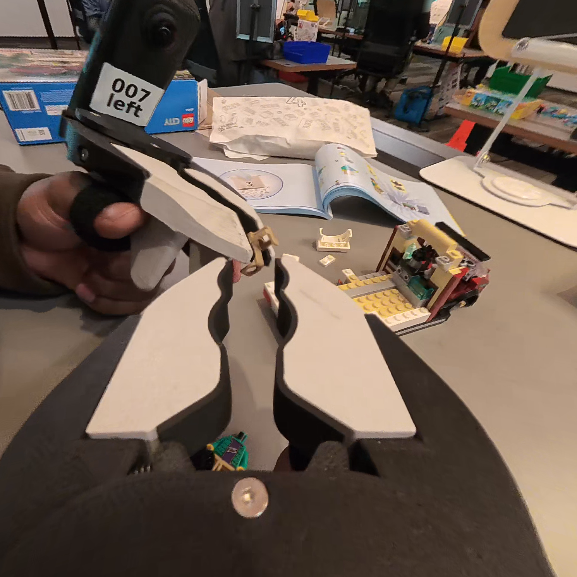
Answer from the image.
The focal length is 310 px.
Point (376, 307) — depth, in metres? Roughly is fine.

Approximately 0.25 m.

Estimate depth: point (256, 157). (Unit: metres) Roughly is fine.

It's roughly 0.47 m from the lens.

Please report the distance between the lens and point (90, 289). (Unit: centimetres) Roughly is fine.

Its depth is about 19 cm.

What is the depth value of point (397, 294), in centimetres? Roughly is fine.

26 cm.

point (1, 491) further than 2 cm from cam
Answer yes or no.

Yes.

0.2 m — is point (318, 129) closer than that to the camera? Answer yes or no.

No.

